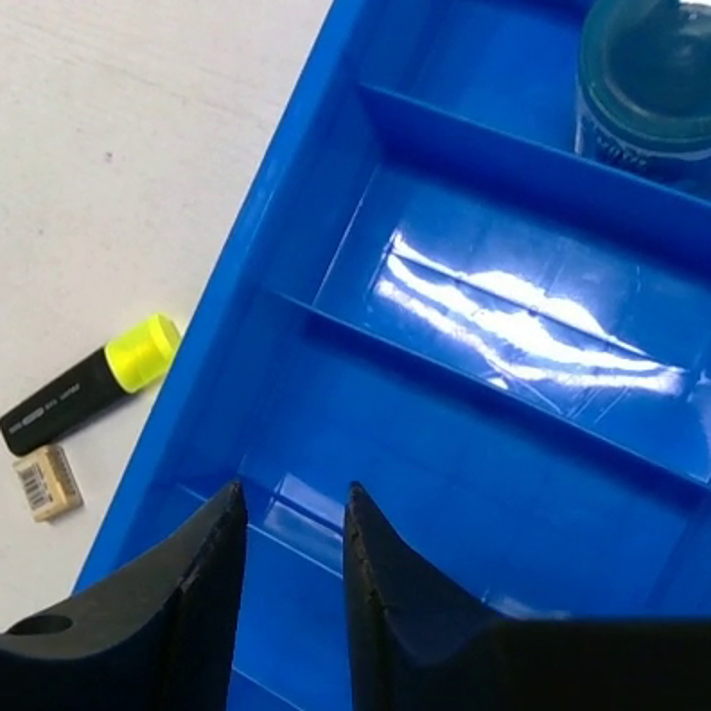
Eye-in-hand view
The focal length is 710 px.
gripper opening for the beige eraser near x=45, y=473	0.9 inches
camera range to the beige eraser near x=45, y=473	13.5 inches
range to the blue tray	11.2 inches
